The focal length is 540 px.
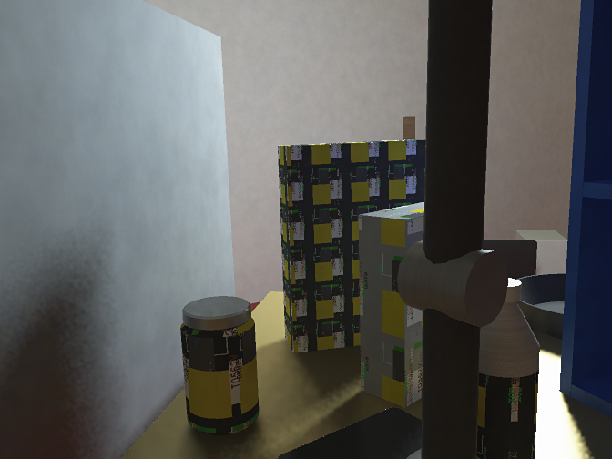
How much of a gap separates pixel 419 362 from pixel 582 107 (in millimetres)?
316

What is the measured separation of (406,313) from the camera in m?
0.575

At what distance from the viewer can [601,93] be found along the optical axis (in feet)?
1.841

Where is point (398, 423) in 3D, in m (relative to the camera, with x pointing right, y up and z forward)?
(0.092, -0.195, 0.546)

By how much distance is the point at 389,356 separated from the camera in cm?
59.7

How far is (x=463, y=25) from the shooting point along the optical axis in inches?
13.98

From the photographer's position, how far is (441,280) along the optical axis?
37.9 centimetres

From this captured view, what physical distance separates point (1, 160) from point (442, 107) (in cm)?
36.6

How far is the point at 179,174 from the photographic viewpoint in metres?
0.812

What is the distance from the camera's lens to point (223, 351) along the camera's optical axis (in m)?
0.524

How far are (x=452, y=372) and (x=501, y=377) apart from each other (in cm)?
6.5

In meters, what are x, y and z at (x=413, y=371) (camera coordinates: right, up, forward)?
(0.117, -0.155, 0.596)

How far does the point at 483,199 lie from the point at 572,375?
0.336 metres

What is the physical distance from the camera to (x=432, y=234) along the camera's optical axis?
387mm

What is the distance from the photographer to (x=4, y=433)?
1.506 feet

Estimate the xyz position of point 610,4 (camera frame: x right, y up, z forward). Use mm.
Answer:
(300, 222, 548)

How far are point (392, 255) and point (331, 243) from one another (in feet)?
0.548
